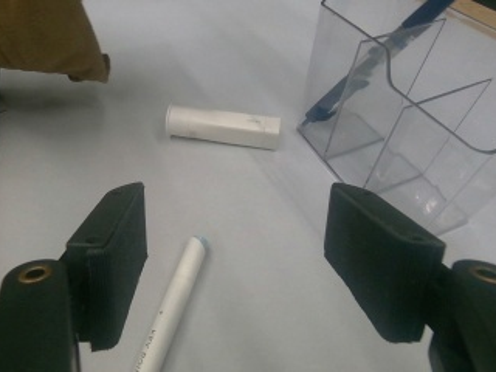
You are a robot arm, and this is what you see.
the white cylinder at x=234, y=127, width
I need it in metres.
0.024 metres
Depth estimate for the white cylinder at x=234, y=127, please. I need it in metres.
0.258 metres
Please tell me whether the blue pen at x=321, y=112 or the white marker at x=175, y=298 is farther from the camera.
The blue pen
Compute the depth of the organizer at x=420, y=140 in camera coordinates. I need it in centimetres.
16.7 centimetres
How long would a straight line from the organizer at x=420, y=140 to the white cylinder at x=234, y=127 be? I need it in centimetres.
12.6 centimetres
